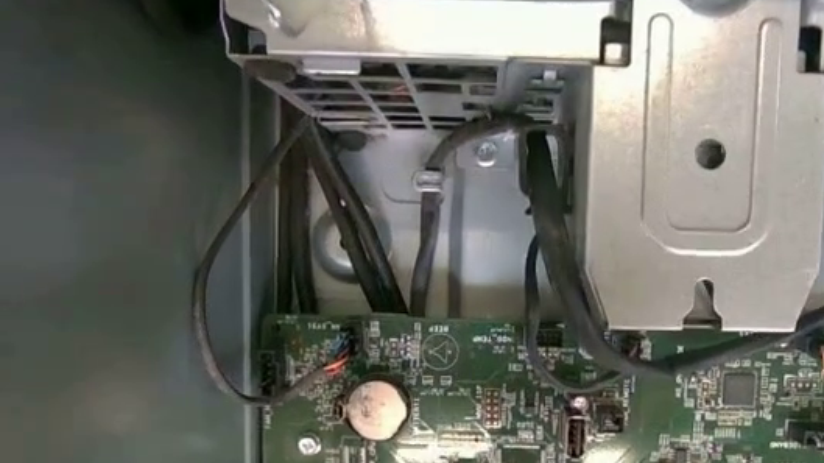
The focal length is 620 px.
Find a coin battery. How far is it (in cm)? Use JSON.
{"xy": [374, 406], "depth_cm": 20.5}
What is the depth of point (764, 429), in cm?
21.4
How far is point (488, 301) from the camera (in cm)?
22.3
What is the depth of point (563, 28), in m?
0.123
